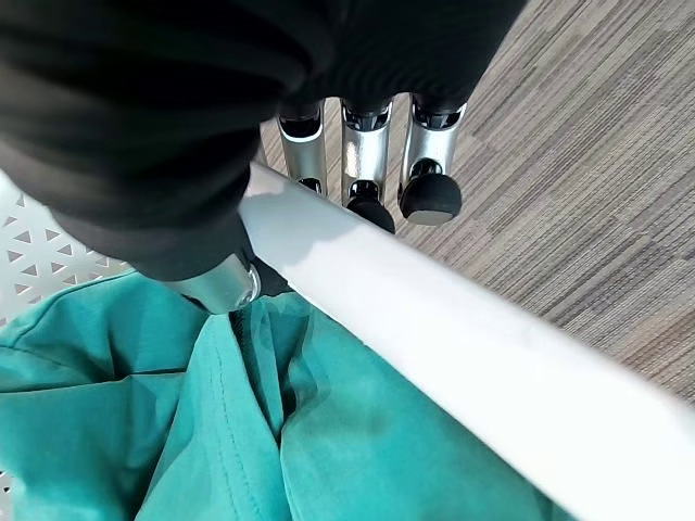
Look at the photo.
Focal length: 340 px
[request] How far would I have to move to get from the point at <433, 43> to the point at <659, 166> in a straight line (centimeters)?
[reply] 81.0
[request] Is the point at <433, 131> more in the foreground than the point at <593, 427>? (yes/no)
[reply] No.
[request] If you stretched a string from the point at <550, 188> straight to the point at <489, 61>, how long would it be (centimeters)?
[reply] 82.7
